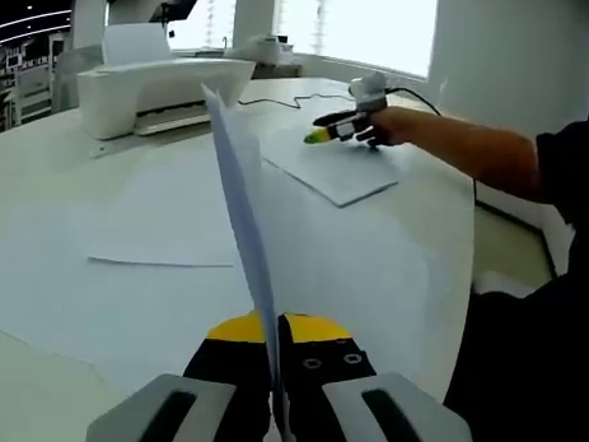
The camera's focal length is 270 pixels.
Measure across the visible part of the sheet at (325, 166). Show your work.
True size: about 23.6 cm
Edge pixels: (262, 148), (391, 185)
Apparent size = sqrt((391 - 262)^2 + (185 - 148)^2) = 134 px
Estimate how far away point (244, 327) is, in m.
0.090
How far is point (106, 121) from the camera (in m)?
0.451
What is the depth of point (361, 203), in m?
0.346
